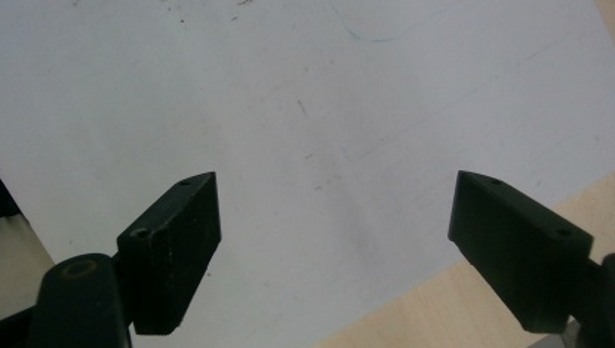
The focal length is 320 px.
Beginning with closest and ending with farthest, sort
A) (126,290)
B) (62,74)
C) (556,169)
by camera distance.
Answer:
(126,290), (62,74), (556,169)

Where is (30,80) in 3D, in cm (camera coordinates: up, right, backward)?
(7.3, -21.7, -24.9)

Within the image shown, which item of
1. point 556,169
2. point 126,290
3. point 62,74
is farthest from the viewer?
point 556,169

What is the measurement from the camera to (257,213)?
264 millimetres

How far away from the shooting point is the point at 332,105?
263 millimetres

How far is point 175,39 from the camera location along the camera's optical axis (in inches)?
9.97

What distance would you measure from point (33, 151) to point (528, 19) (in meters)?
0.42

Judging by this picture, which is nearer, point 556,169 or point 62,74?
point 62,74

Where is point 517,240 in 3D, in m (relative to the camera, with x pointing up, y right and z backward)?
(-0.015, 0.048, -0.074)

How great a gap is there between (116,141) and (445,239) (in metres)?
0.28

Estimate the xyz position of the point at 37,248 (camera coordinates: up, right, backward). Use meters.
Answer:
(-0.089, -0.322, -0.381)

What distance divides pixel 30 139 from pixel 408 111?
0.30 m

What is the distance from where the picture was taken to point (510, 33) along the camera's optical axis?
26.8 cm

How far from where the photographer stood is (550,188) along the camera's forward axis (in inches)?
10.90

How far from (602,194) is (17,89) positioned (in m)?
0.50

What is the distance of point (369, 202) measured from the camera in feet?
0.88

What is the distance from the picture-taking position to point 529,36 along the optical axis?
269 mm

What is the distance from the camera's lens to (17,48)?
24.7cm

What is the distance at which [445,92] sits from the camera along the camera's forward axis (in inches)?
10.54

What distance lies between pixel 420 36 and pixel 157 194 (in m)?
0.25

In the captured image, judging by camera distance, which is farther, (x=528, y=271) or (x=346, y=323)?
(x=346, y=323)

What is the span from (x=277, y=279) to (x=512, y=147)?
0.23 metres

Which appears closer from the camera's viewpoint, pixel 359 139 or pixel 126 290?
pixel 126 290
